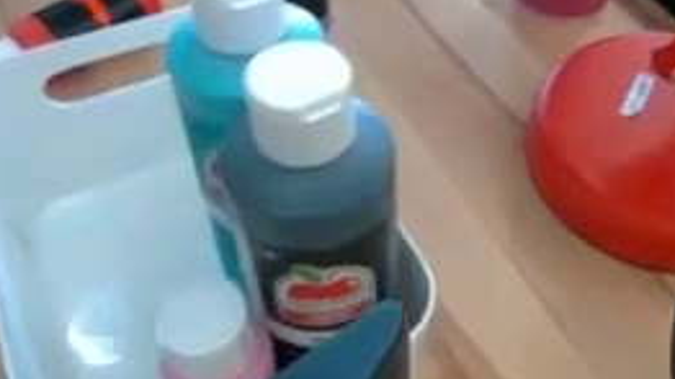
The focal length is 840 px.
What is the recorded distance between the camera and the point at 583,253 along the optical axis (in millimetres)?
376

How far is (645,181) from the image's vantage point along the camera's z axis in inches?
14.41

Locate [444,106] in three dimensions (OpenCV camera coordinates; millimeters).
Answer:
(58, -44, 447)

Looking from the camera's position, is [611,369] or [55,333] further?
[55,333]

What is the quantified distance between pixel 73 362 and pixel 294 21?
0.592 ft

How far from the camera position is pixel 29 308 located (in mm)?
376

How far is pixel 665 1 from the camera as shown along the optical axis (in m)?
0.484

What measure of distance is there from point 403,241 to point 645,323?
13.1 centimetres

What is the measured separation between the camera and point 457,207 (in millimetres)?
400

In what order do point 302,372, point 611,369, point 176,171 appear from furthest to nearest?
1. point 176,171
2. point 611,369
3. point 302,372

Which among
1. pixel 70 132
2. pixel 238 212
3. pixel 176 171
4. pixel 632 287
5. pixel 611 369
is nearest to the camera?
pixel 238 212

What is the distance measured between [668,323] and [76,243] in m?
0.267

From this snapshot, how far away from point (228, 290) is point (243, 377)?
0.086ft

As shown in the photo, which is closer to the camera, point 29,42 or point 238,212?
point 238,212

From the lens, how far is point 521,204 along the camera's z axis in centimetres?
39.8

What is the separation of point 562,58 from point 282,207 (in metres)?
0.289

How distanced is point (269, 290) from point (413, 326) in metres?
0.056

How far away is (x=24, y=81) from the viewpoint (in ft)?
1.215

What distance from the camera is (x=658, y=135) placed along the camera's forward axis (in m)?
0.383

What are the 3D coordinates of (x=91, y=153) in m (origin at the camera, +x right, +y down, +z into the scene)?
(-0.110, -0.016, 0.407)

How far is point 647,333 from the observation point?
0.345 metres

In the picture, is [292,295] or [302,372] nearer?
[302,372]

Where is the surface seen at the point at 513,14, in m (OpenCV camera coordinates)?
(0.106, -0.105, 0.494)
